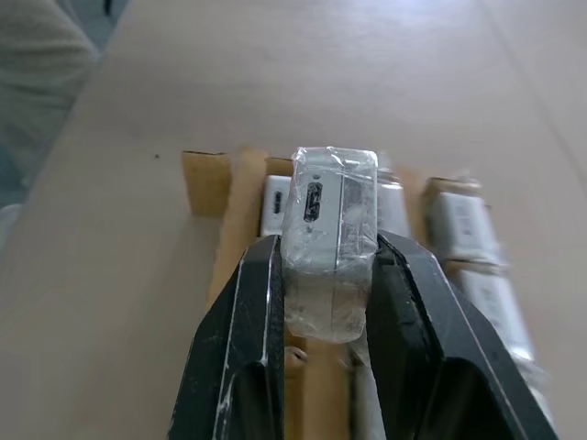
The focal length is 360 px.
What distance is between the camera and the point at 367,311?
0.283 ft

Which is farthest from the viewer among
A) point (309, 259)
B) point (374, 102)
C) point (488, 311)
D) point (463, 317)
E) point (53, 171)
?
point (374, 102)

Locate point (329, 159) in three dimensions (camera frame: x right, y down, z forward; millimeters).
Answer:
(11, -17, 101)

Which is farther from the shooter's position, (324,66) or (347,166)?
(324,66)

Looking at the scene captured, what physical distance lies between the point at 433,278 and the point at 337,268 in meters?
0.021

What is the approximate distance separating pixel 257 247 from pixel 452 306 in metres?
0.045

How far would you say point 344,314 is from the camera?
3.60 inches

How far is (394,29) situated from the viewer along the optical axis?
36.7 cm

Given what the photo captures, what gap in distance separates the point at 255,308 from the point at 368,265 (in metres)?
0.029

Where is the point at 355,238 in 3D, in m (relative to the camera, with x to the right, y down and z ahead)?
(0.016, 0.004, 0.085)

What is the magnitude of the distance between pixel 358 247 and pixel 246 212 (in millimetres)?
114

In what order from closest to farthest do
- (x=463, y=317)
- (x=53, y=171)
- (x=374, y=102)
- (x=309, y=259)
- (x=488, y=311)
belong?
(x=463, y=317) → (x=309, y=259) → (x=488, y=311) → (x=53, y=171) → (x=374, y=102)

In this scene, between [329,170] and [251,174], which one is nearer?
[329,170]

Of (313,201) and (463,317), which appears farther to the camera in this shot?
(313,201)

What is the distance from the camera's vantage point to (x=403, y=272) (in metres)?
0.074

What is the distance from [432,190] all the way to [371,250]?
135 millimetres

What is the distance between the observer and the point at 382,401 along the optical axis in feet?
0.244

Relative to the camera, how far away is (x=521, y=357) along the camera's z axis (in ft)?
0.481

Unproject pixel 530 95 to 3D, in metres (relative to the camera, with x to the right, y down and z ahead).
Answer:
(0.216, -0.111, 0.321)

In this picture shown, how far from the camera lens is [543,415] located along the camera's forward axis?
5.0cm

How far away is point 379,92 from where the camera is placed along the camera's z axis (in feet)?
1.010

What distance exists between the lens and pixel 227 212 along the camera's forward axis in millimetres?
188

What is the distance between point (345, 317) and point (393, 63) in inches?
12.04
